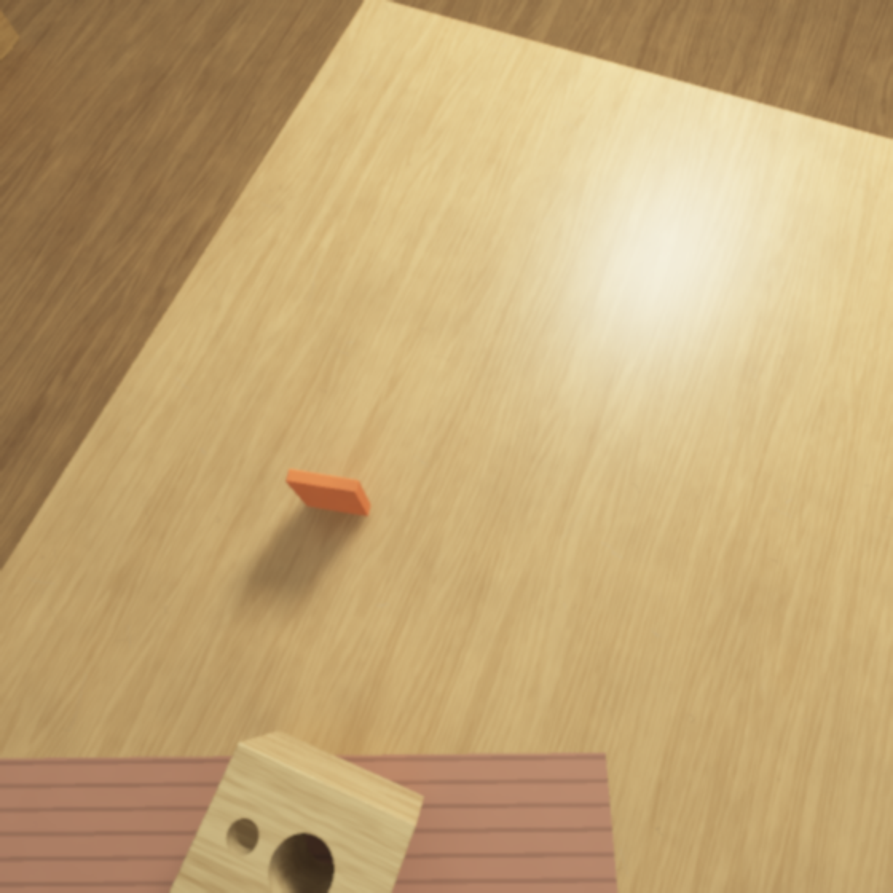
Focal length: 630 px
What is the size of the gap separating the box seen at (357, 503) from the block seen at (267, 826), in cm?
13
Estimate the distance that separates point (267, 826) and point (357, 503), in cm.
17
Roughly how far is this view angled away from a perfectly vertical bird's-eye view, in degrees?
20
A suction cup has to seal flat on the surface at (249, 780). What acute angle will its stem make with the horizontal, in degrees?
90
